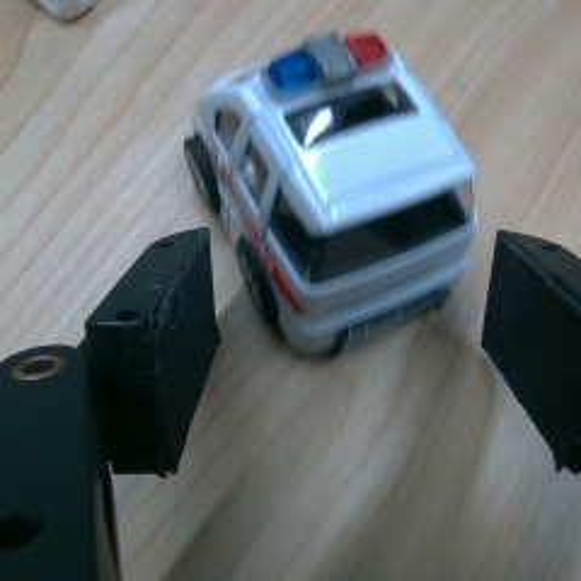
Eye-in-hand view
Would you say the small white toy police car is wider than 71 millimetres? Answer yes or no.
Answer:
no
